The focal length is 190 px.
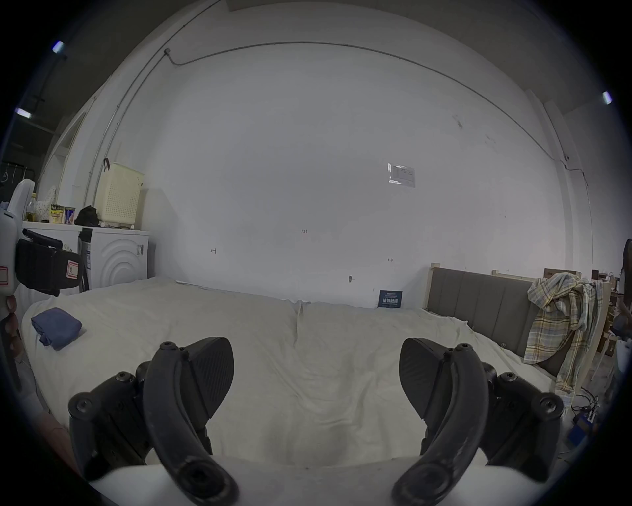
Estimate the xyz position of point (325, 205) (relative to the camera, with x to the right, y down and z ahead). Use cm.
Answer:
(6.4, -32.0, 123.0)

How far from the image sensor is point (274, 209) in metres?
1.228

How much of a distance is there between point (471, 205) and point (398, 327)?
1.322 meters

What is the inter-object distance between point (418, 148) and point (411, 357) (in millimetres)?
1658

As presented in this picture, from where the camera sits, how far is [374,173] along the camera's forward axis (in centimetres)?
122.8

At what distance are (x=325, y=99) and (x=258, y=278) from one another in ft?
5.017

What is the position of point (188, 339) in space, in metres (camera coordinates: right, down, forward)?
(-0.411, 0.278, 0.473)

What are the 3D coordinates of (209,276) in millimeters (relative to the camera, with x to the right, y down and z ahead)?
(-776, 170, 1225)

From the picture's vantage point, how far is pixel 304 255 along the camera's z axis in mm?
1230

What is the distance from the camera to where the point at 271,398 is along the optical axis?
1.076 ft

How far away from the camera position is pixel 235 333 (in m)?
0.594

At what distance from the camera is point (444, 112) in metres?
1.216

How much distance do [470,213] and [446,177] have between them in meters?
0.382

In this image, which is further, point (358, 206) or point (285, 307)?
point (358, 206)

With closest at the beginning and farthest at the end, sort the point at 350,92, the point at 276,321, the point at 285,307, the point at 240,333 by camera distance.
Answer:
1. the point at 240,333
2. the point at 276,321
3. the point at 285,307
4. the point at 350,92

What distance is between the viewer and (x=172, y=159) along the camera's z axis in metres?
1.215

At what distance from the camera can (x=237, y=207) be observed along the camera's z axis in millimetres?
1226

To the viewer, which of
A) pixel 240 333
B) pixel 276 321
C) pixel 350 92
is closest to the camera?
pixel 240 333

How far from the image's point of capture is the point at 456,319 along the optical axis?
755mm

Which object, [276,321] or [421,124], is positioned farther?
[421,124]

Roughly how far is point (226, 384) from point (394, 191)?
1.404 metres

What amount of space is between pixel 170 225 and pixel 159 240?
182 millimetres
